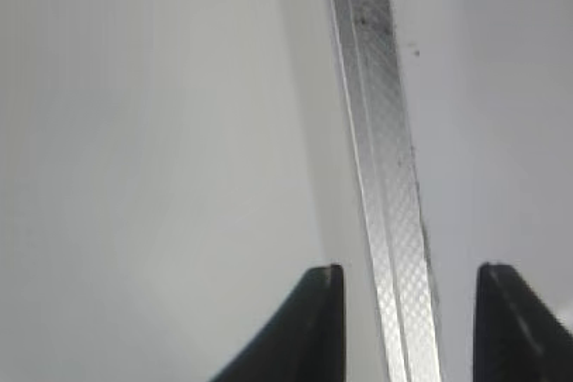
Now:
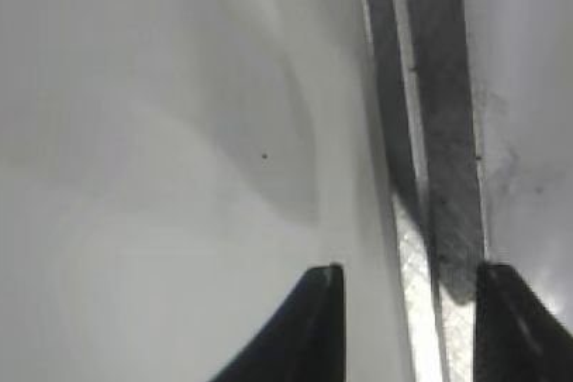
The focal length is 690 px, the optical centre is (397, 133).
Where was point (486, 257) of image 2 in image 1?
[391, 24]
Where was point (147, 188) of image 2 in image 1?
out of view
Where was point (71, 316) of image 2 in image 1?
[114, 65]
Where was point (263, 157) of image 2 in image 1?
out of view
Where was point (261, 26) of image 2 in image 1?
out of view
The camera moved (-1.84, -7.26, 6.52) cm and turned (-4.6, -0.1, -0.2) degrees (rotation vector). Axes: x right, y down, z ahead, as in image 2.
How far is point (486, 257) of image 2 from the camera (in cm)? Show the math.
Match in image 1: (391, 24)
Lens distortion: small
Corrected for the turn = (391, 24) rotated by (4.6, 0.1, 0.2) degrees = (393, -34)
Parallax in y = -34 - 257 = -291 px
Pixels from centre = -34 - 133 = -167 px
Depth = (focal length * move down - pixels from centre * move ahead) / parallax = (690 * (-7.26) - (-167) * 6.52) / (-291) = (-5009.4 - (-1088.84)) / (-291) = -3920.56 / (-291) = 13.5 cm
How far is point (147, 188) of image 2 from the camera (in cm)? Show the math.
Match in image 1: out of view, so can't triangulate
Depth by eye: about 12.7 cm
